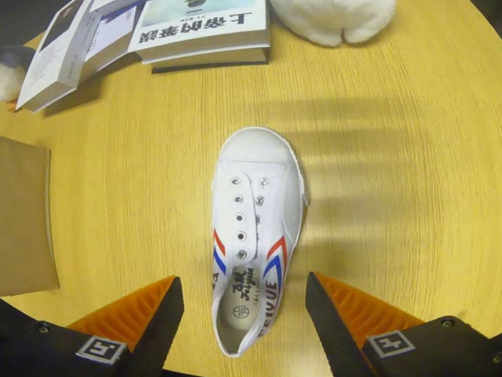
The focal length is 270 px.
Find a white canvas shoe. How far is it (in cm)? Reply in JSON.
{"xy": [258, 181], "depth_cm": 23.6}
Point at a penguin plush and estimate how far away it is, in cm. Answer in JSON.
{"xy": [320, 16], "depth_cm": 23.2}
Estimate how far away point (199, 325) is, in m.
0.27
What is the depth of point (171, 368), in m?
0.27
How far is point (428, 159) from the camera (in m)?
0.24
